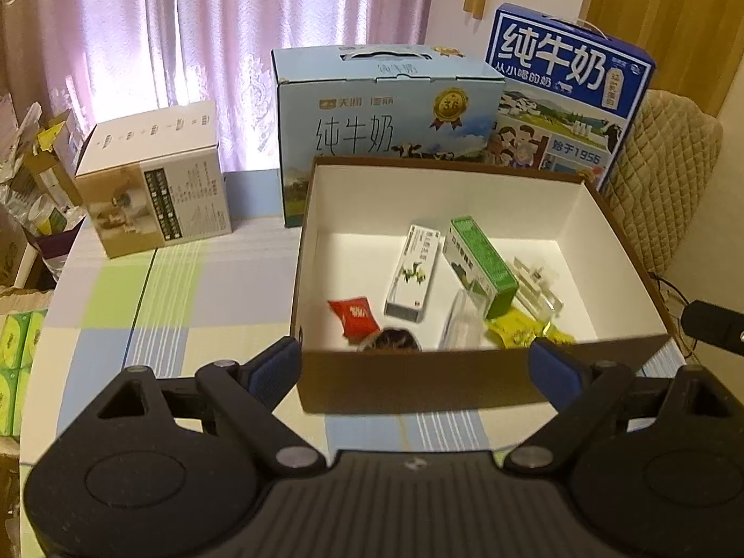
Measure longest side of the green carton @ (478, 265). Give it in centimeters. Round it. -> About 12 centimeters
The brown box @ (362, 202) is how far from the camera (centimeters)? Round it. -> About 48 centimeters
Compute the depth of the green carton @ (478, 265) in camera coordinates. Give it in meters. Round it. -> About 0.43 meters
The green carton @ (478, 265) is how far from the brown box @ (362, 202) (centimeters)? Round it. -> About 16 centimeters
